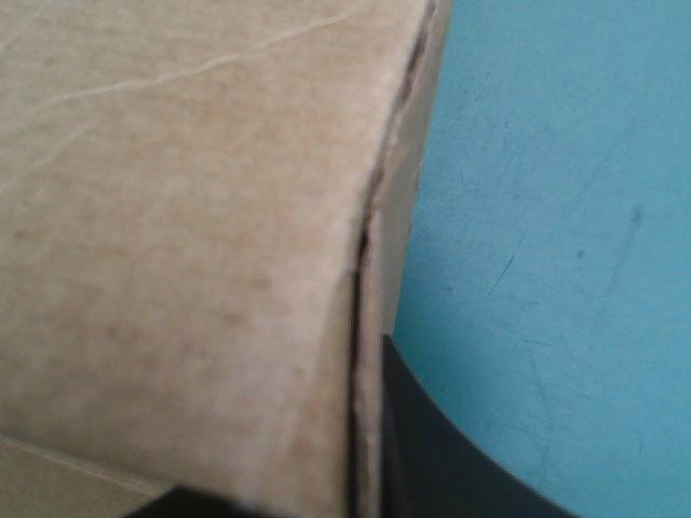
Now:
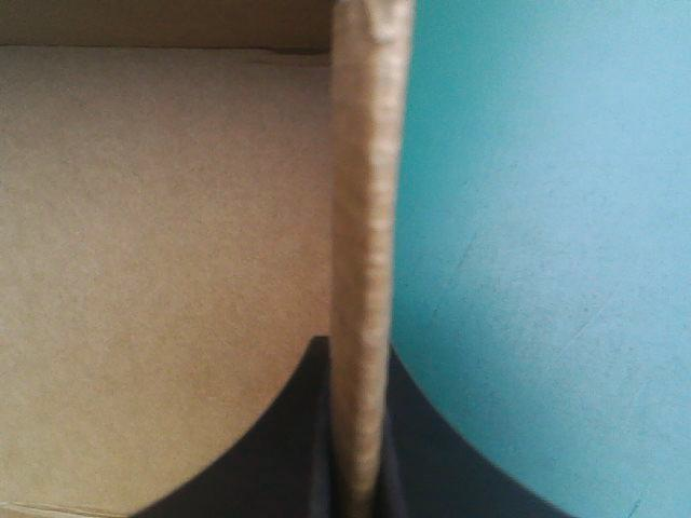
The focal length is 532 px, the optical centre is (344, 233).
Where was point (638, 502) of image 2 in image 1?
[509, 256]
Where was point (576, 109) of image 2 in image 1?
out of view
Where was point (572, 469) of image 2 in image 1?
[449, 235]
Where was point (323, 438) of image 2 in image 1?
on the gripper
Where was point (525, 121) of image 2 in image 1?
out of view
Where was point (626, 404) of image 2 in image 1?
[499, 169]
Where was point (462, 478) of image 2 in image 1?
on the gripper
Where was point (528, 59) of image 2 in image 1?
out of view
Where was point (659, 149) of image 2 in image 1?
out of view
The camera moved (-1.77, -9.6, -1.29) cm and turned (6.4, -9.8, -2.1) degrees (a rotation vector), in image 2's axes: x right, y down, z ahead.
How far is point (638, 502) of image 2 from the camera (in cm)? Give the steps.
In image 1: (509, 256)
Lens distortion: small
With the camera's turn undone = (509, 256) rotated by (-6.4, 9.8, 2.1) degrees = (616, 328)
Shift in y = 328 - 502 = -174 px
Pixels from centre = 328 - 233 = 95 px
Depth = (focal length * move down - pixels from centre * move ahead) / shift = (532 * (-9.6) - 95 * (-1.29)) / (-174) = (-5107.2 - (-122.55)) / (-174) = -4984.65 / (-174) = 28.6 cm
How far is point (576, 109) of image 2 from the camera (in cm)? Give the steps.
In image 1: out of view, so can't triangulate
Depth by eye ~ 36.1 cm
